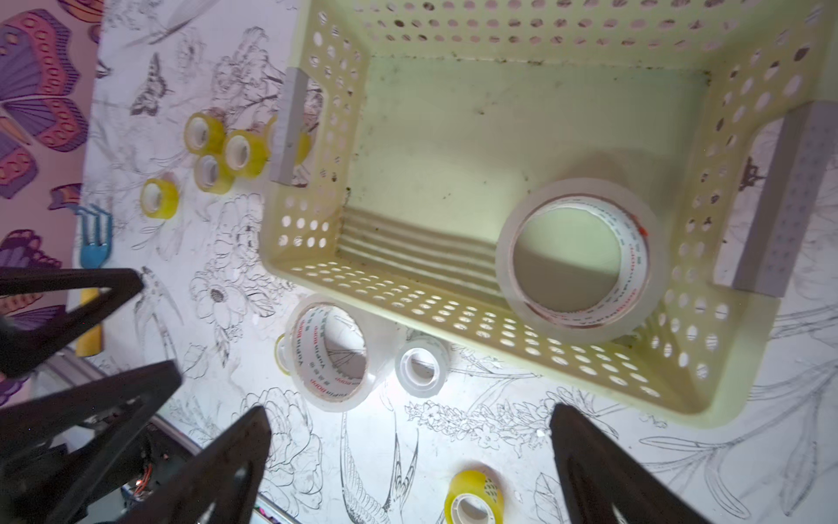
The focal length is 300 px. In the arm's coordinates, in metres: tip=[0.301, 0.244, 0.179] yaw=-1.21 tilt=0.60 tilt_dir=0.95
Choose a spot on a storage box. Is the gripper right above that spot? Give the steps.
Storage box: at (453, 313)
Where the gripper would land: (464, 352)
Gap right in the image ~ -0.014 m
Gap up in the image ~ 0.016 m
Image right, in the arm's axes = (cos(yaw), sin(yaw)) = (cos(-1.21), sin(-1.21)) = (0.353, -0.936)
Image up, in the arm's axes = (-sin(yaw), cos(yaw)) = (0.936, 0.353)
Move = gap right * image right + gap up * image up = -0.014 * (0.353, -0.936) + 0.016 * (0.936, 0.353) = (0.010, 0.019) m
Target = tip + move = (0.301, 0.244) + (0.010, 0.019) = (0.311, 0.263) m
Length of the move = sqrt(0.010**2 + 0.019**2) = 0.021 m
Lined up (within 0.02 m)? 0.021 >= 0.02, so no
